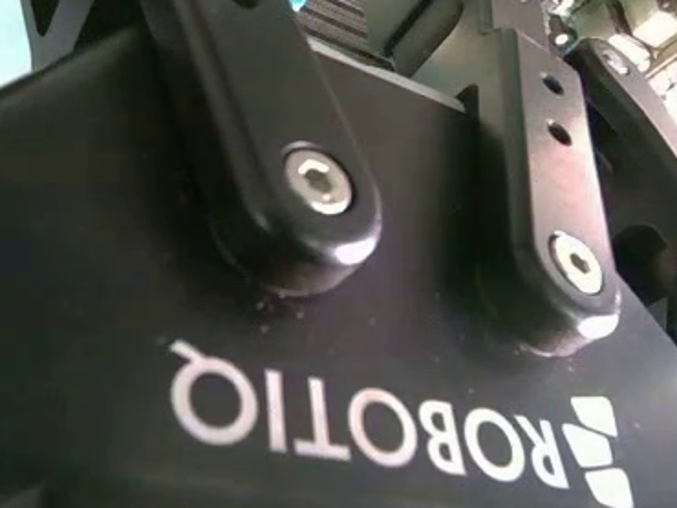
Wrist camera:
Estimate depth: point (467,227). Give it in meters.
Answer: 0.094 m
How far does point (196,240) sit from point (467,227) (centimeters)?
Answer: 3.8 cm
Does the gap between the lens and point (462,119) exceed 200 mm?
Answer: No
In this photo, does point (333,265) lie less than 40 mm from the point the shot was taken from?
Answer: No
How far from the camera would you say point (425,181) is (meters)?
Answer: 0.095 m
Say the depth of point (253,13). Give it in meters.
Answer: 0.085 m
